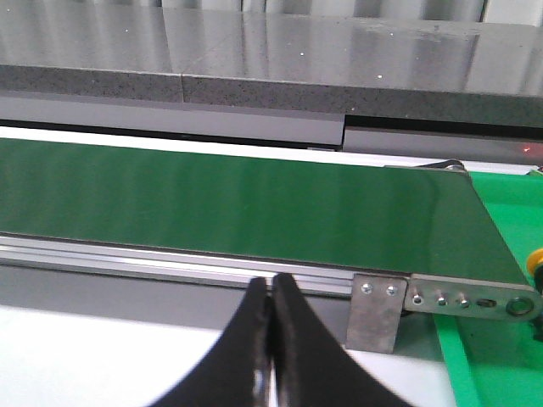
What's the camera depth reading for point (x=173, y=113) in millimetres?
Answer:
595 mm
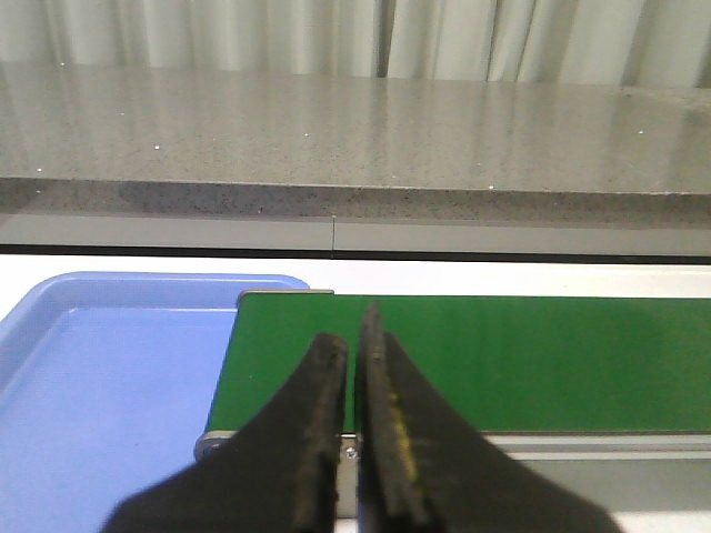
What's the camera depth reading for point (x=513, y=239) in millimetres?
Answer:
642 mm
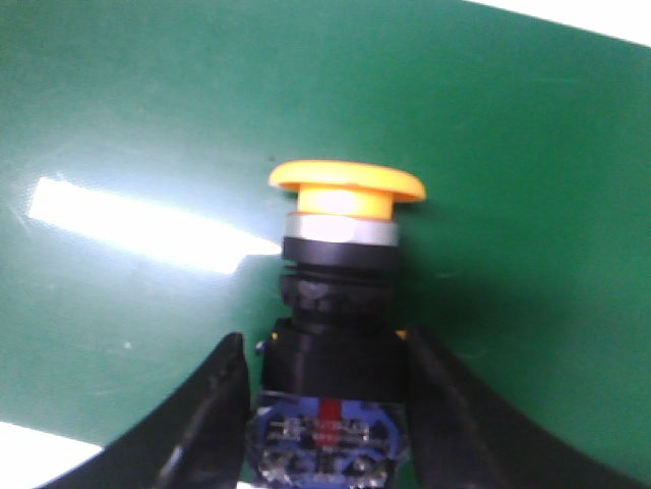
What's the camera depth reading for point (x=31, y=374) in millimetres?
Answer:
142 mm
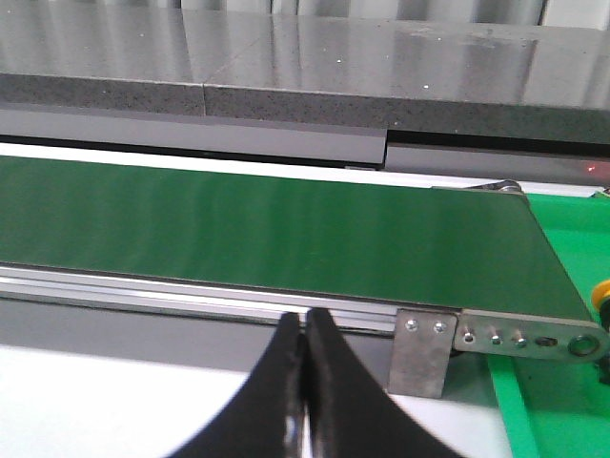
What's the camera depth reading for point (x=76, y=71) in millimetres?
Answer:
584 mm
